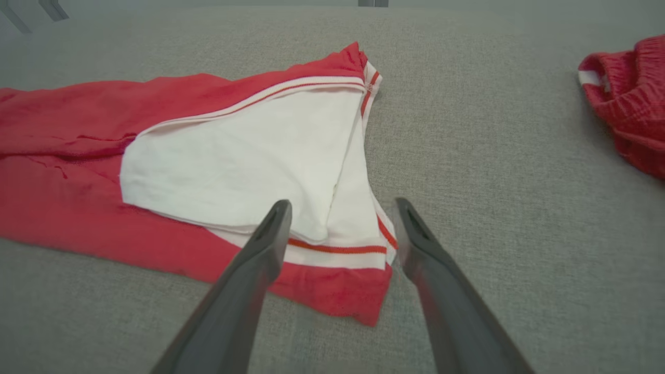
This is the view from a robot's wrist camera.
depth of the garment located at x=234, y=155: 18.1 cm.
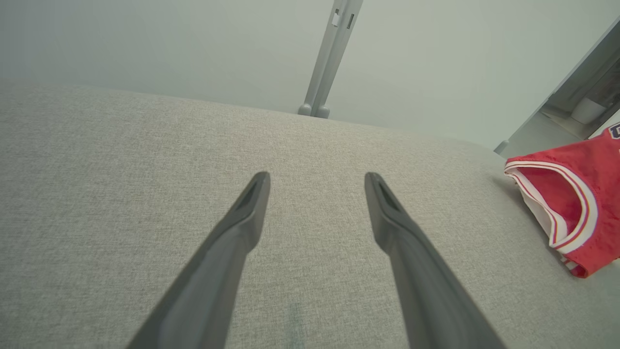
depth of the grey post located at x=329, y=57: 62.6 cm.
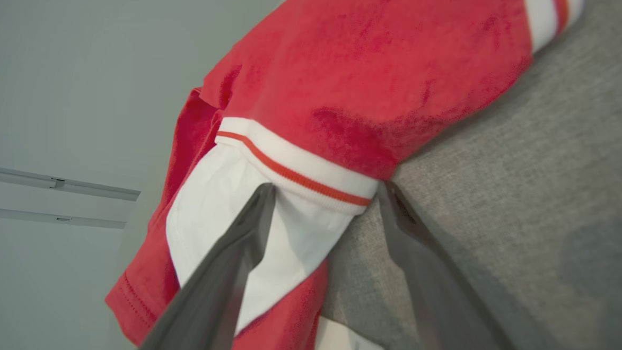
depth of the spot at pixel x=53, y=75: 46.8 cm.
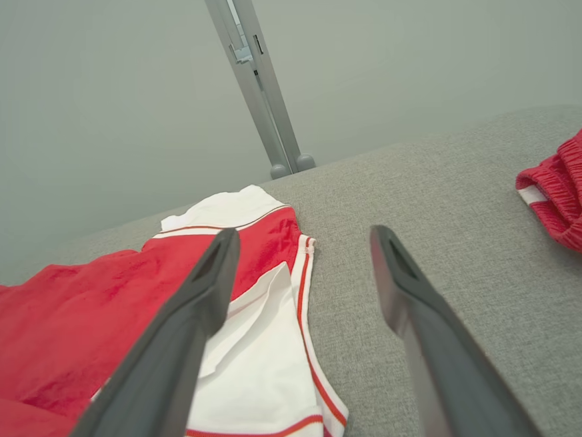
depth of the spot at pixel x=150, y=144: 61.0 cm.
